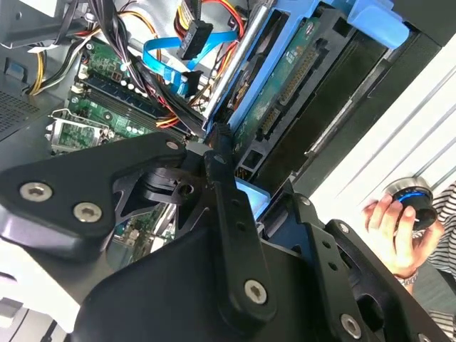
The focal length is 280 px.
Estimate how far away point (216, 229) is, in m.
0.079
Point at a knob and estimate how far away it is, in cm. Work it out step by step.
Position in the image: (412, 199)
Opposite edges: (399, 179), (432, 223)
Apparent size = √((432 - 399)² + (223 - 179)²) = 55 px
Physical size ≈ 7.4 cm
Distance = focal length × physical size / apparent size = 280 × 7.4 / 55 = 37.7 cm
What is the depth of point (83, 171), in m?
0.076
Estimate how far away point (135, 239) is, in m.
0.443
